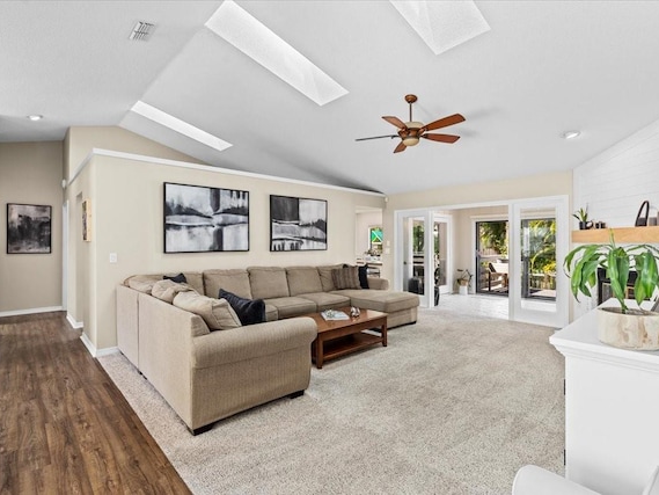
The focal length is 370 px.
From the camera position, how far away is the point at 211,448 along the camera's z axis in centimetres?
231

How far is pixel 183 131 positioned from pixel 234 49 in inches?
112

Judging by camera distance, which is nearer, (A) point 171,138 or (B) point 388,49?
(B) point 388,49

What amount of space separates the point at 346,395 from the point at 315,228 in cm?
382

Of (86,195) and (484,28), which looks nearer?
(484,28)

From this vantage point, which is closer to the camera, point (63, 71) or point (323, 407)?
point (323, 407)

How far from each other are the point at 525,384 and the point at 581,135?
3.02m

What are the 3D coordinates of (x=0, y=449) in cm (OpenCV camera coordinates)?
(-206, 126, 232)

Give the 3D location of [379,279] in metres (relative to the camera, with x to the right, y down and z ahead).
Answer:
(0.85, 0.55, 6.28)

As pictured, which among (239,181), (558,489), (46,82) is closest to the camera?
(558,489)

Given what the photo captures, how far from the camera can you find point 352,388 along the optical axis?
3194mm

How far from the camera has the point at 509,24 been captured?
282cm

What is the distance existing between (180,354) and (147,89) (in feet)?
12.4

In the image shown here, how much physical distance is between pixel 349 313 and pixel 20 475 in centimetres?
322

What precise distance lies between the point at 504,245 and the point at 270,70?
7.43 m

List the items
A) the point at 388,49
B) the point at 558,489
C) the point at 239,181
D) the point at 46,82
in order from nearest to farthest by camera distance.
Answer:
the point at 558,489, the point at 388,49, the point at 46,82, the point at 239,181

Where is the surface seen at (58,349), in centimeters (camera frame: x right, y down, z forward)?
(-325, 122, 446)

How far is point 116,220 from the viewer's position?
171 inches

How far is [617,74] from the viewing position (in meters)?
3.17

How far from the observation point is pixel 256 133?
560cm

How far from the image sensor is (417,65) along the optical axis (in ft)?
11.3

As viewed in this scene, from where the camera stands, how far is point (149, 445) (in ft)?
7.69

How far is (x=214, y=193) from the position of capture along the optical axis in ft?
17.0
